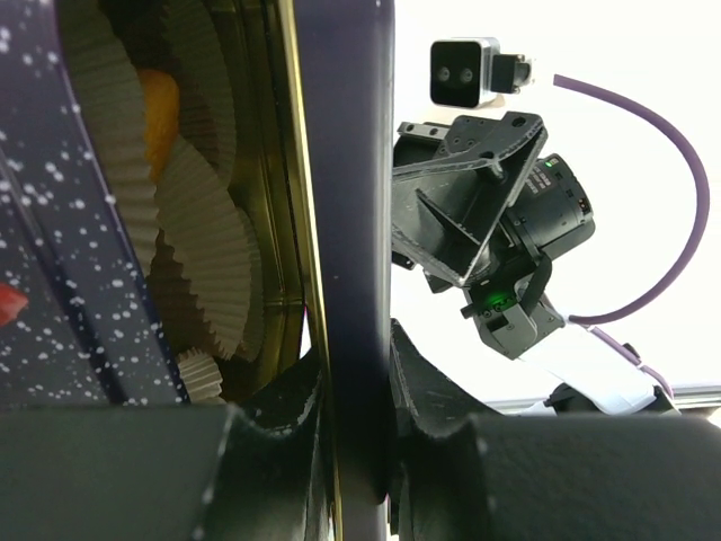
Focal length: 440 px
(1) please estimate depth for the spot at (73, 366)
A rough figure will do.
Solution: 8 centimetres
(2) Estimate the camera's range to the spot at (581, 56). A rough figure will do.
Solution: 59 centimetres
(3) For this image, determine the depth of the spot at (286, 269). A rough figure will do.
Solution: 26 centimetres
